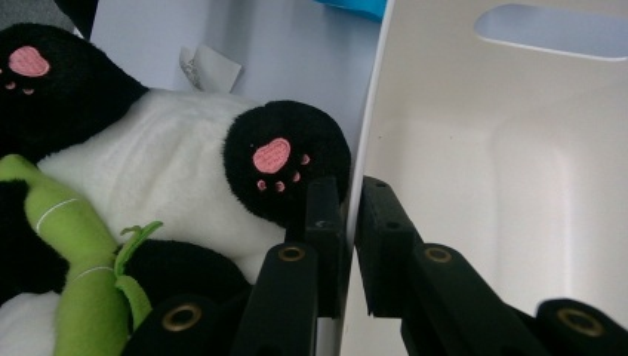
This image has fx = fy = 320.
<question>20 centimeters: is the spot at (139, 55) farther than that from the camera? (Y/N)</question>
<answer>Y</answer>
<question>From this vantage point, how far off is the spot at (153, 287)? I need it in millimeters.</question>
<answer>108 millimeters</answer>
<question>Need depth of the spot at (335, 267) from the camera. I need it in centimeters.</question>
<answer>7.4 centimeters</answer>
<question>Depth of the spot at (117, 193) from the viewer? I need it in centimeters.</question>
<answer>12.5 centimeters</answer>
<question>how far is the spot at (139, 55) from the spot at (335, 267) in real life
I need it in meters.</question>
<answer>0.261 meters</answer>
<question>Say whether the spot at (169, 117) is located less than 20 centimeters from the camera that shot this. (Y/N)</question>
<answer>Y</answer>
